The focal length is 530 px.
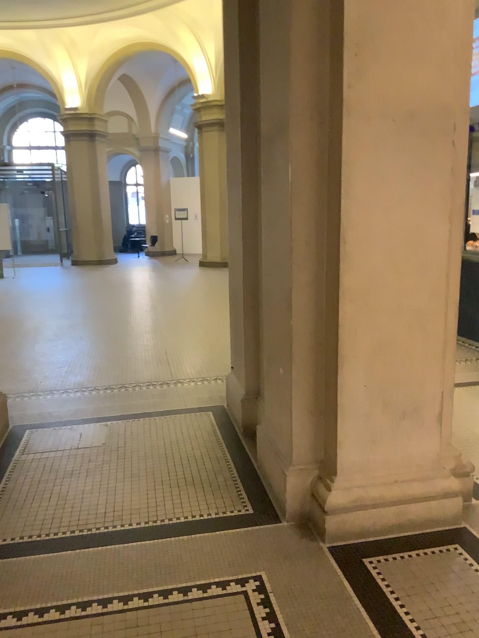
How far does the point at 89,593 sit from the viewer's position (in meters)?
2.16

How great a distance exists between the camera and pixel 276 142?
2.63 meters

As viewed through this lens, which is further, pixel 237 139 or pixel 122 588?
pixel 237 139

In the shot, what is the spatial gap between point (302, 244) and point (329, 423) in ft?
2.97

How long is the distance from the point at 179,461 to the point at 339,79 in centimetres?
236

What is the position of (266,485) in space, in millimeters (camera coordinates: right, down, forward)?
(162, 988, 3006)

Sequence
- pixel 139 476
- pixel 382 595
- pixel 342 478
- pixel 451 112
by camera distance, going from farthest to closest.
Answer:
pixel 139 476 → pixel 342 478 → pixel 451 112 → pixel 382 595

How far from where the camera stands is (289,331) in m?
2.68

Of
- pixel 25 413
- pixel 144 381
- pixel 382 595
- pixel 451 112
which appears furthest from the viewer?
pixel 144 381

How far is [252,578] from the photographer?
7.35 ft

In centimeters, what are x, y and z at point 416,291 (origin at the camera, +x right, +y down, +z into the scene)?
(83, -9, 246)

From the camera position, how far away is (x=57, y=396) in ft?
14.8

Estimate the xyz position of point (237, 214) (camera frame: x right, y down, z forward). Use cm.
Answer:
(-1, -66, 357)

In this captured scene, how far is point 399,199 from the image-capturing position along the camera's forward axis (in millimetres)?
2359

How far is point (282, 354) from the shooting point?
2.81 meters

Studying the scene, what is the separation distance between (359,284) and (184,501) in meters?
1.50

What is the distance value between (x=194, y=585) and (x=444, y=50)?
8.19 ft

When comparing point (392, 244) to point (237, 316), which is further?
point (237, 316)

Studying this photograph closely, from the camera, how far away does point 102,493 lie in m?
2.94

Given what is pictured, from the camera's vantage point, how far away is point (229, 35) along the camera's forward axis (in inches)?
136

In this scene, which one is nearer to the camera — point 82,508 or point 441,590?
point 441,590

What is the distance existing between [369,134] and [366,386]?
113cm

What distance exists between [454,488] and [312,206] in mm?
1564
